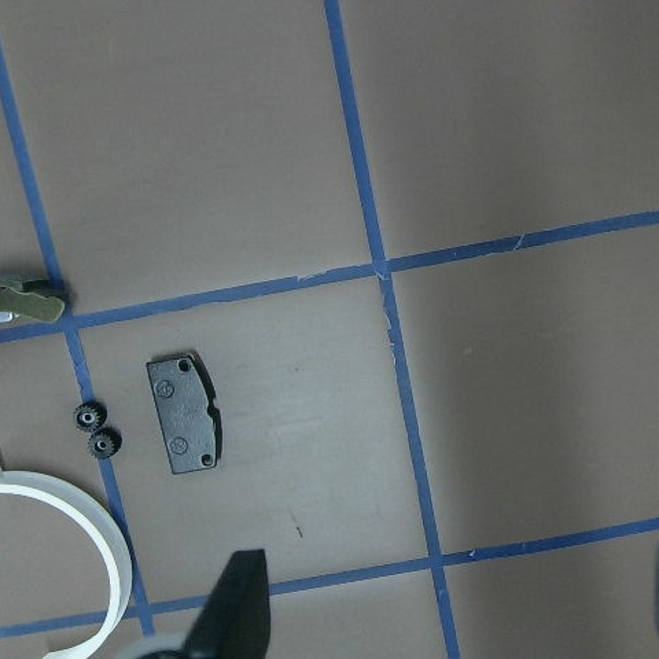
Where does the small black bearing gear located at (103, 442) sit, left or right, with respect to the gripper?
Answer:
left
What distance along the pointing axis separates the jaws from the small black bearing gear located at (103, 442) in centimetres? Digits only.
Answer:
31.8
